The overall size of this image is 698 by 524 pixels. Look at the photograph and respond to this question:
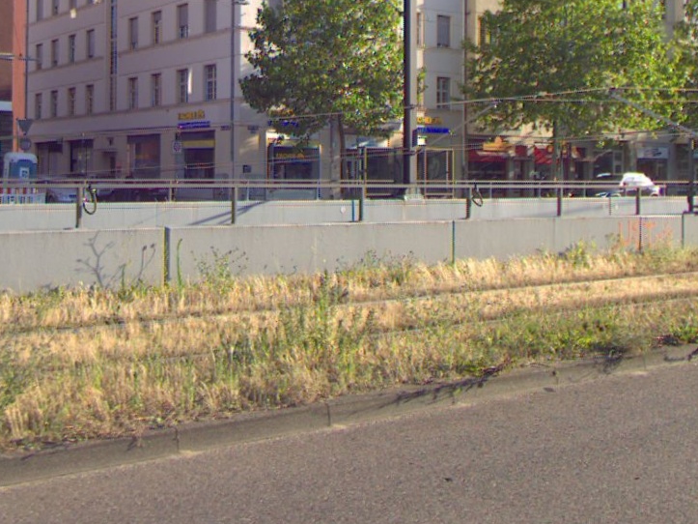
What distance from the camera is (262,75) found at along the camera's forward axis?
3995 centimetres

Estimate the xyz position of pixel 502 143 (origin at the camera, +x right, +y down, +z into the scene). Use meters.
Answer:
(8.86, -6.81, 58.45)

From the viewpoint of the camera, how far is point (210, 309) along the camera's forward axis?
8.45 meters

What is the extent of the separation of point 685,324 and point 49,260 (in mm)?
5738

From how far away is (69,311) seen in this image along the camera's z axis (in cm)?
842

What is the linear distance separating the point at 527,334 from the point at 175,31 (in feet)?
149

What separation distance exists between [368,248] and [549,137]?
42.8 m

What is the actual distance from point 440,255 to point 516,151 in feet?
160

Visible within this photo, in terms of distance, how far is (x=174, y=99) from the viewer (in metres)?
50.4

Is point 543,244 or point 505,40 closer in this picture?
point 543,244

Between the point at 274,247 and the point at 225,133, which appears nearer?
the point at 274,247

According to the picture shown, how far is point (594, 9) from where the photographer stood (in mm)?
48374

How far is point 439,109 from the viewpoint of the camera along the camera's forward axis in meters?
55.7

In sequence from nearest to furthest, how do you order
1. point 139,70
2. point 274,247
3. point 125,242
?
point 125,242 < point 274,247 < point 139,70

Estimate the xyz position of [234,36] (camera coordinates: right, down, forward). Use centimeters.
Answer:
(-562, -1064, 4592)

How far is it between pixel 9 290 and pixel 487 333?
4.54 meters

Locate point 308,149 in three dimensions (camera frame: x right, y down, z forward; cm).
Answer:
(-217, -565, 4989)

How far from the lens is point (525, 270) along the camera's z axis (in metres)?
12.4

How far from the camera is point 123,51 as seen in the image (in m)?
54.3

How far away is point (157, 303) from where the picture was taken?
8.92 m

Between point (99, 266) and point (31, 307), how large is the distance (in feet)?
5.46

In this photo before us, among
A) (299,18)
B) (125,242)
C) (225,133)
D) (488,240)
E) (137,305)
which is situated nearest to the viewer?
(137,305)
